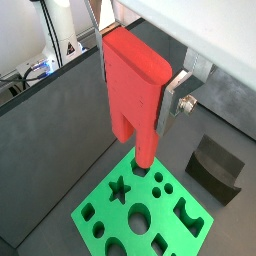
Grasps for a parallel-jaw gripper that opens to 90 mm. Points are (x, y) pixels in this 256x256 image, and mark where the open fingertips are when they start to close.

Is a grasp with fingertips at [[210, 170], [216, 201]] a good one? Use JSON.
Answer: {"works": true}

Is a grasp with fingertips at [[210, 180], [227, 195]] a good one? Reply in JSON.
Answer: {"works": false, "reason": "too_narrow"}

